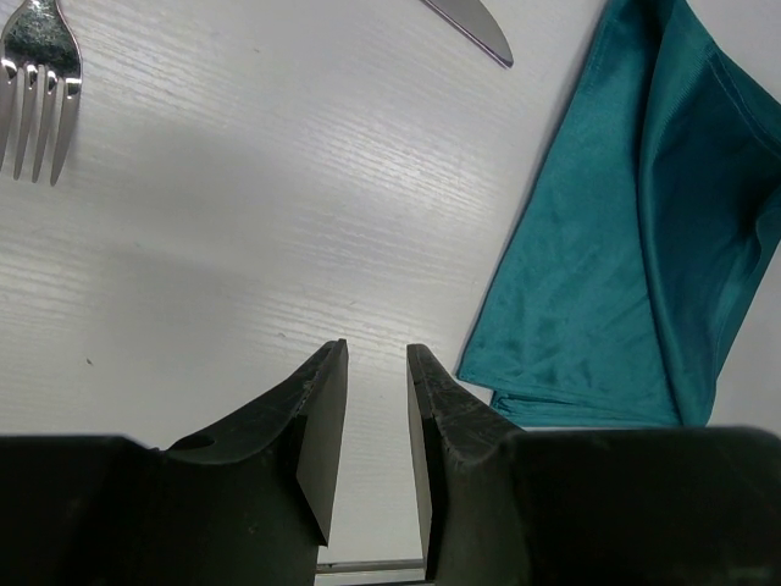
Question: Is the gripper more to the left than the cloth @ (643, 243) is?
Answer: yes

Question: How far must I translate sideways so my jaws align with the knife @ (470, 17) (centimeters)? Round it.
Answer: right 4 centimeters

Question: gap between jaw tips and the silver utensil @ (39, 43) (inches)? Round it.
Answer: ~6 inches

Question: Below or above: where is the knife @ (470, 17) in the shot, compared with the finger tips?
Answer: above

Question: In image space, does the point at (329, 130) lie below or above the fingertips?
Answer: above

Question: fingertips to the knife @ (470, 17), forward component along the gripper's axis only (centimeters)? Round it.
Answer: ~16 centimeters

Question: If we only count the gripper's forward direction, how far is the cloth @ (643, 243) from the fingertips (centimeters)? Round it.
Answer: ~15 centimeters

